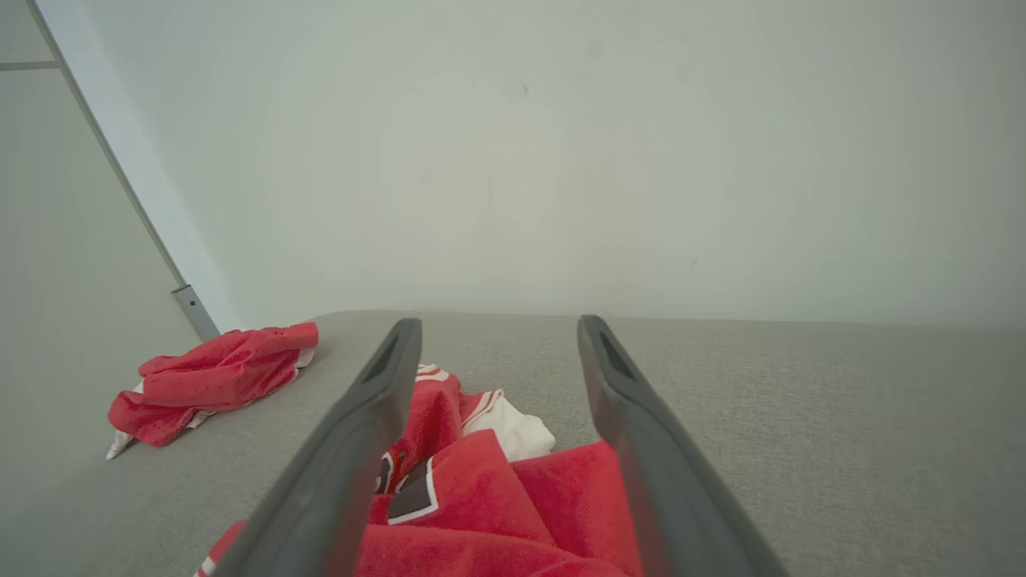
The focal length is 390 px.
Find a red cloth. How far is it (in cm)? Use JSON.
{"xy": [240, 365], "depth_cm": 38.1}
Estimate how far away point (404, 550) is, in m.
0.161
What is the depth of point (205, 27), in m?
0.675
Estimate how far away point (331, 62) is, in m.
0.594
